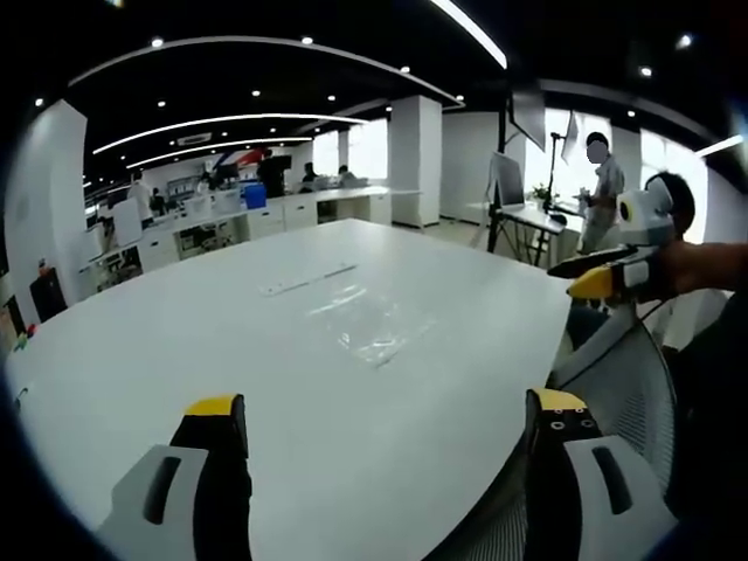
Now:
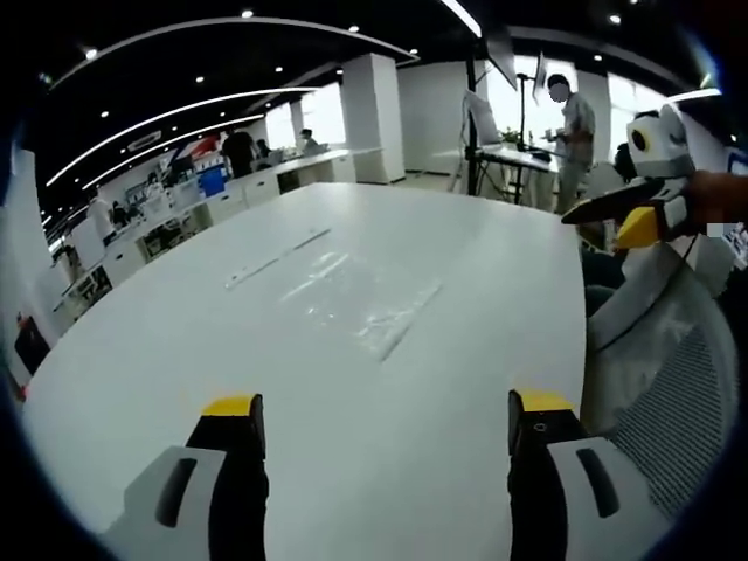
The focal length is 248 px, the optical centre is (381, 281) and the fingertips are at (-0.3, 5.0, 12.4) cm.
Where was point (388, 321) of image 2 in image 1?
[387, 344]
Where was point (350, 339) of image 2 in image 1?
[352, 353]
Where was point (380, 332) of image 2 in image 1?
[377, 350]
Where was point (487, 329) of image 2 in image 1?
[465, 361]
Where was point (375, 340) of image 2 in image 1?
[372, 356]
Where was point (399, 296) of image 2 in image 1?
[403, 326]
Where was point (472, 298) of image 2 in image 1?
[460, 337]
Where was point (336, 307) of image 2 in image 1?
[348, 329]
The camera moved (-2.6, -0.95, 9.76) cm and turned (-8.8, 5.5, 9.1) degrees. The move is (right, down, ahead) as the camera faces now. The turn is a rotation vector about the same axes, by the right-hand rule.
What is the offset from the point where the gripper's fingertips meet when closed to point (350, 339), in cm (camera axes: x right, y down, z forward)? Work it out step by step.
In image 1: (352, 353)
Lens distortion: small
Corrected for the turn = (352, 353) rotated by (8.8, -5.5, -9.1) degrees = (338, 319)
Disparity in y = 319 - 339 = -20 px
Pixels from centre = 319 - 281 = 38 px
Depth = (focal length × move down - pixels from centre × move ahead) / disparity = (248 × (-0.95) - 38 × 9.76) / (-20) = (-235.6 - 370.88) / (-20) = -606.48 / (-20) = 30.3 cm
Right of the camera ≈ -3.9 cm
Down from the camera ≈ 7.3 cm
From the fingertips = (right, down, depth) - fingertips = (-3.9, 7.3, 30.3) - (-0.3, 5.0, 12.4) = (-3.6, 2.3, 17.9) cm
Is that point where the fingertips would close? no
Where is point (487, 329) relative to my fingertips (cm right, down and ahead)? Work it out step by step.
In image 1: (465, 361)
Lens distortion: small
Corrected for the turn = (465, 361) rotated by (8.8, -5.5, -9.1) degrees = (445, 308)
Disparity in x = 445 - 487 = -42 px
Pixels from centre = 445 - 381 = 64 px
Depth = (focal length × move right - pixels from centre × move ahead) / disparity = (248 × (-2.6) - 64 × 9.76) / (-42) = (-644.8 - 624.64) / (-42) = -1269.44 / (-42) = 30.2 cm
Right of the camera ≈ 14.1 cm
Down from the camera ≈ 6.3 cm
From the fingertips = (right, down, depth) - fingertips = (14.1, 6.3, 30.2) - (-0.3, 5.0, 12.4) = (14.4, 1.3, 17.8) cm
Is that point where the fingertips would close? no
